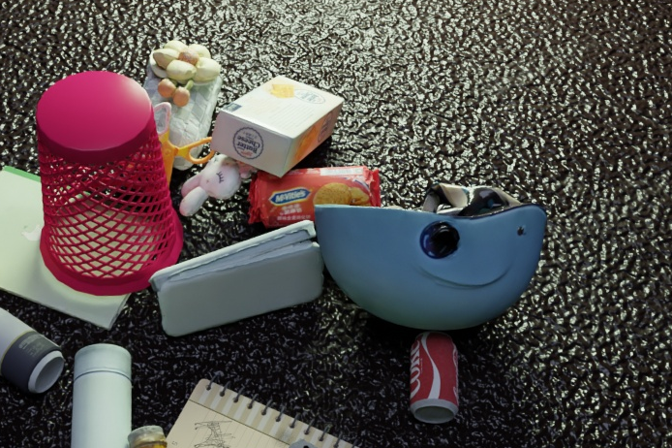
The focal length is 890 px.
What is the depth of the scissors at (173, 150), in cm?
116.4
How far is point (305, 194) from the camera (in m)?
1.11
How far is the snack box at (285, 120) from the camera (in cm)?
117.8
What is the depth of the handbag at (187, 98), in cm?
121.3
